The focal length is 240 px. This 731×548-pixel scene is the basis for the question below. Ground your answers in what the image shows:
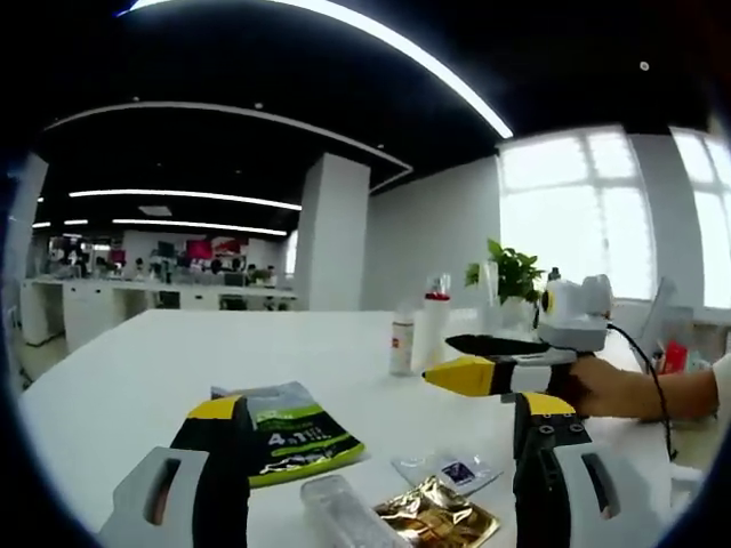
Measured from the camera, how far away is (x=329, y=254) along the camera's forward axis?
281.2cm

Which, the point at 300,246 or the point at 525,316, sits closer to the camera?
the point at 525,316

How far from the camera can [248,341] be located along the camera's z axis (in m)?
0.441

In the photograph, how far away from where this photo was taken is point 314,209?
2.795 m

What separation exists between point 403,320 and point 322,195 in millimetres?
2746

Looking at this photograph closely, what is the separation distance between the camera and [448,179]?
109.27 inches

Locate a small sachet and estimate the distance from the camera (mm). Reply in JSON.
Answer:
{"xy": [451, 470], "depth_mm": 140}

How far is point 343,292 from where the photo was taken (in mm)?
2916

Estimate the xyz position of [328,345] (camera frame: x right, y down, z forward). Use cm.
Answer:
(-10.2, 12.0, 49.6)

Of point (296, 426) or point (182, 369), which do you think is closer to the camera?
point (296, 426)

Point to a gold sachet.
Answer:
(440, 520)

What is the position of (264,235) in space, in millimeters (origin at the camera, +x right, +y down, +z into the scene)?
(-2283, -1069, 4470)

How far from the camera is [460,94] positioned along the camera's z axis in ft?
4.739

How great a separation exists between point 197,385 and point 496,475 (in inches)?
12.70

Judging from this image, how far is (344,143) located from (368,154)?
39.5 centimetres

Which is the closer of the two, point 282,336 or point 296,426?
point 296,426

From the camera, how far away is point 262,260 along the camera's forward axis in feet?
14.502

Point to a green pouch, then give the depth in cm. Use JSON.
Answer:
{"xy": [291, 434], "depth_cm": 17.2}

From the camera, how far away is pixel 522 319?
0.844m

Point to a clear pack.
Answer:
[343, 514]

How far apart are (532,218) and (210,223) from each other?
5239mm
